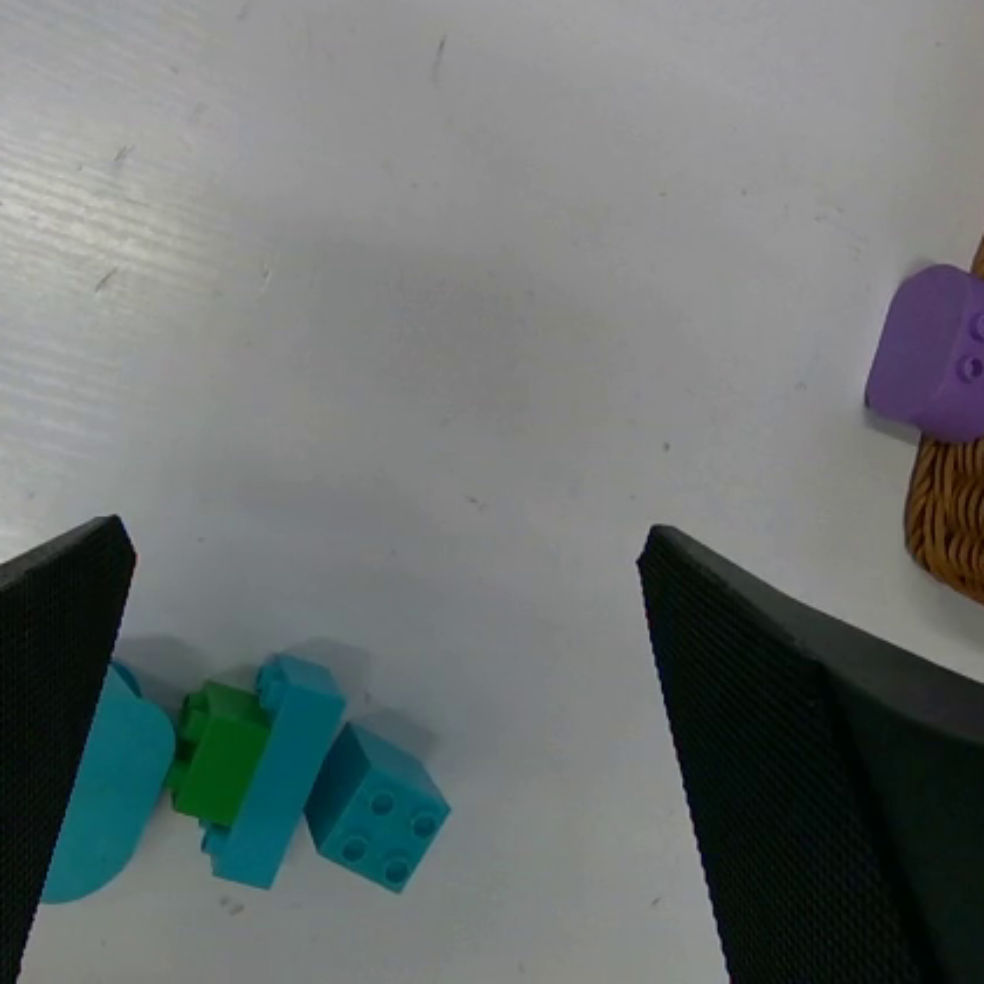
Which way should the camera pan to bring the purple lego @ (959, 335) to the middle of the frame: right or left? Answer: right
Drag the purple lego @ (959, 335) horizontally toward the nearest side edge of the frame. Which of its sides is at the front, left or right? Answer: right
